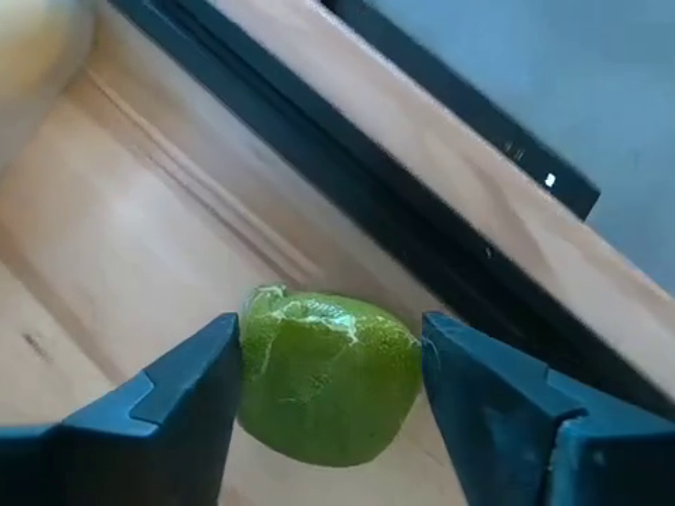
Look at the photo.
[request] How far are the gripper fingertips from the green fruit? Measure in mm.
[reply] about 15 mm
